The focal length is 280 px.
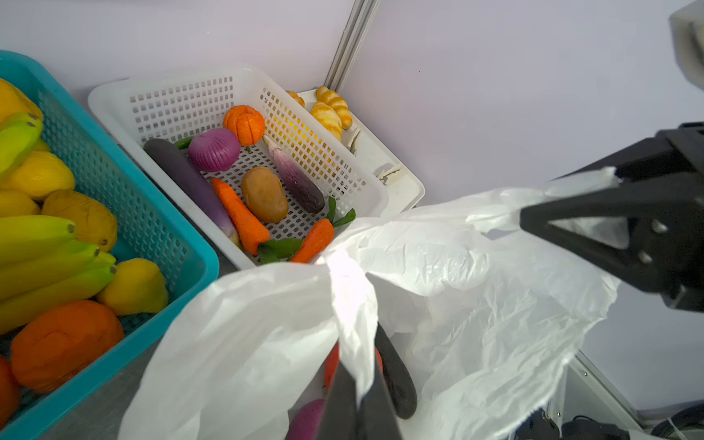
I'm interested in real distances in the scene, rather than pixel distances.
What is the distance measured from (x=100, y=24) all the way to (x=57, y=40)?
4.9 centimetres

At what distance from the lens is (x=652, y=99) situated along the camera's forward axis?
428 millimetres

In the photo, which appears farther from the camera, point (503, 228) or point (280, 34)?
point (280, 34)

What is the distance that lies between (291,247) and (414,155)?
42.5 cm

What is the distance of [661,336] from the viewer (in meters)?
0.537

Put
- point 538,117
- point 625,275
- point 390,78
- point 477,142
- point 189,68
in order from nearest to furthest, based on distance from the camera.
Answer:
point 625,275 → point 189,68 → point 538,117 → point 477,142 → point 390,78

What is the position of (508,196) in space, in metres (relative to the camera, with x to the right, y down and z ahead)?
(0.107, -0.015, 0.190)

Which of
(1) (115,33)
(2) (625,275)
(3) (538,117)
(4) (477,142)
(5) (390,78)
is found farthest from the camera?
(5) (390,78)

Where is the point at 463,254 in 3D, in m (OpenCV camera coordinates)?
(0.084, 0.024, 0.211)

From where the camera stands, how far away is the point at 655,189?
0.458ft

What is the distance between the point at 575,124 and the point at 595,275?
0.430m

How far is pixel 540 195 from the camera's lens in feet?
0.604

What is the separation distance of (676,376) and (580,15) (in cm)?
65.8

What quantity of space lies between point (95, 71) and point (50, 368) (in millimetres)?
349

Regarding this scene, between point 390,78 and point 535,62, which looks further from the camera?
point 390,78

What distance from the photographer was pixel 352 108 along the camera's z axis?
754 millimetres

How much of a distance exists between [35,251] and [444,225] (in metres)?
0.327

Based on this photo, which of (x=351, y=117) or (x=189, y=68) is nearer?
(x=189, y=68)

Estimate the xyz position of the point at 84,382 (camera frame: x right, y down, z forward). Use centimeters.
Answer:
(-18.9, 10.7, 19.8)

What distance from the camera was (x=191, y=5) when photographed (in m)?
0.397

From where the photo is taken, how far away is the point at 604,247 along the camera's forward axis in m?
0.171

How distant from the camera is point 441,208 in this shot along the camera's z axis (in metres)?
0.203

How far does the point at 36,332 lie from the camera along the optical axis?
23.3 centimetres
